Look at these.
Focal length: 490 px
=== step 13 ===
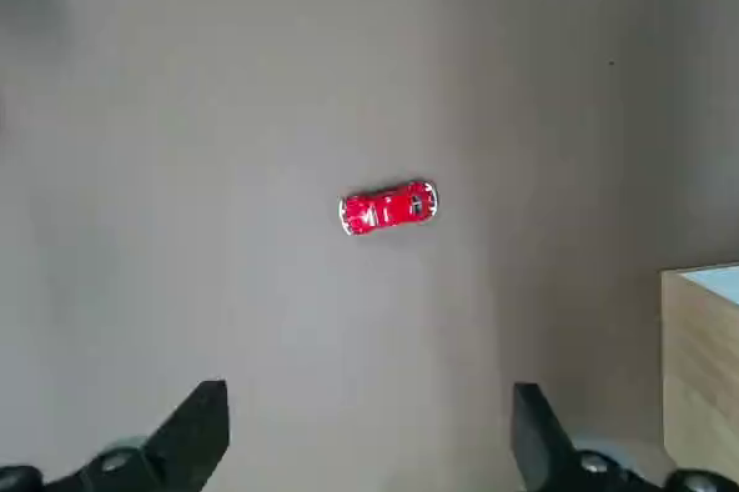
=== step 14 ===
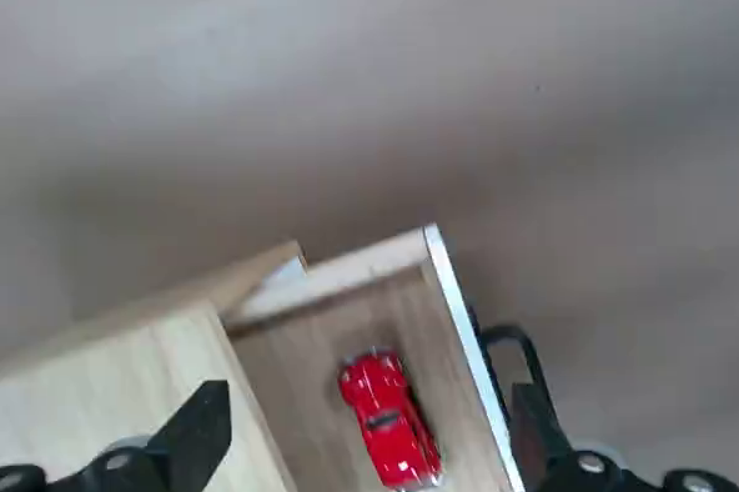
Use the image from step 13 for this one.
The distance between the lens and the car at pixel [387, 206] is 58cm.
